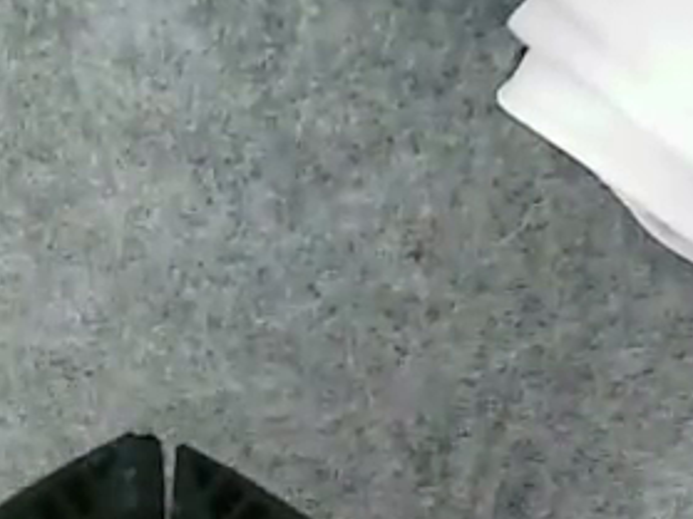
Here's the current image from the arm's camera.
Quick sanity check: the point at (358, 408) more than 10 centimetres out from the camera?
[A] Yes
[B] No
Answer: [A]
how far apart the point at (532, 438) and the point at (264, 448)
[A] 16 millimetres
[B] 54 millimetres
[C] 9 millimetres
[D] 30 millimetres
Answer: [B]
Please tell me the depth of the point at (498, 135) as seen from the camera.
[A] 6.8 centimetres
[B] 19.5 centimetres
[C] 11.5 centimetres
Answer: [B]
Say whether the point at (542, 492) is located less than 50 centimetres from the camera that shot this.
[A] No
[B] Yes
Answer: [B]
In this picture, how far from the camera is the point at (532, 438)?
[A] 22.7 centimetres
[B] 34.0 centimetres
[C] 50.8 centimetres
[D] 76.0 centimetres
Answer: [A]
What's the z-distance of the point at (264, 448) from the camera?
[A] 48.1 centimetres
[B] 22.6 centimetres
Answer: [B]
